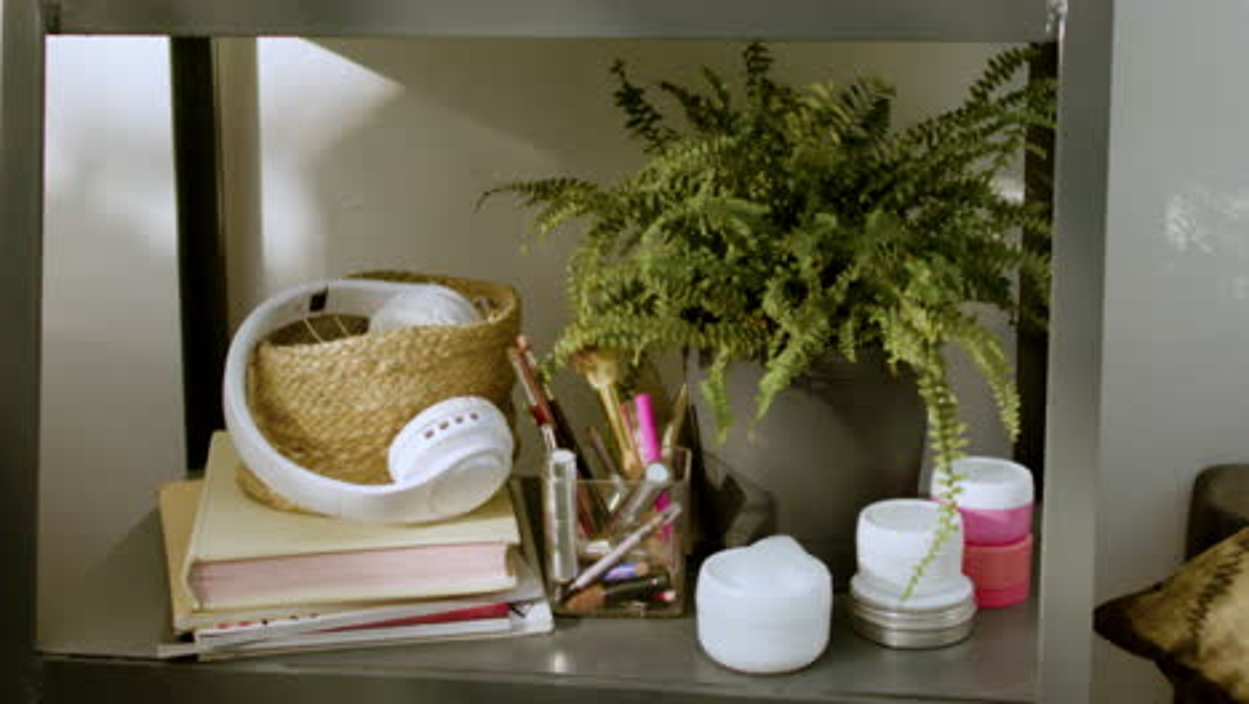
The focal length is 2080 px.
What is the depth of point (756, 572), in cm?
127.0
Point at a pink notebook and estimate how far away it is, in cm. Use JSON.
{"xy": [334, 550], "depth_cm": 128.5}
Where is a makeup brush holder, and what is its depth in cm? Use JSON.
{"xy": [607, 532], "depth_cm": 133.5}
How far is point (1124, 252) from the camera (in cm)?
162.1
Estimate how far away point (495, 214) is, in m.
1.633
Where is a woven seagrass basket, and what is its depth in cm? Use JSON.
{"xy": [374, 382], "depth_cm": 132.2}
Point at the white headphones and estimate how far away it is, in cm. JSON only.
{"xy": [417, 452], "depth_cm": 129.3}
